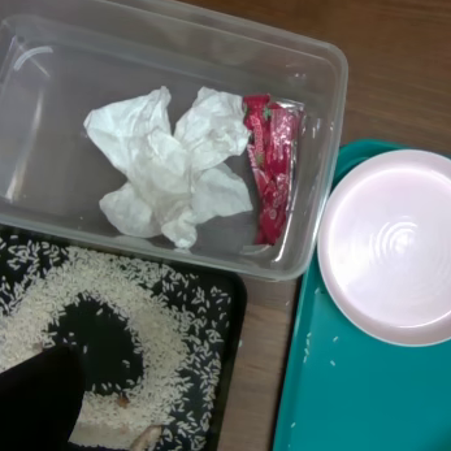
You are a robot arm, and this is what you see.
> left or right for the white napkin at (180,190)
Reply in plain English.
In the photo, the white napkin at (180,190) is found to the left of the gripper.
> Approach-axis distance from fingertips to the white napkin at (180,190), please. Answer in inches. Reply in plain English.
Measured along the approach axis, the fingertips are short of the white napkin at (180,190) by 10.4 inches.
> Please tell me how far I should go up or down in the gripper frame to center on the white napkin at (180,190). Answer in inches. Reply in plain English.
For the arm to point straight at the white napkin at (180,190), its up/down shift in the end effector's frame is 2.6 inches down.
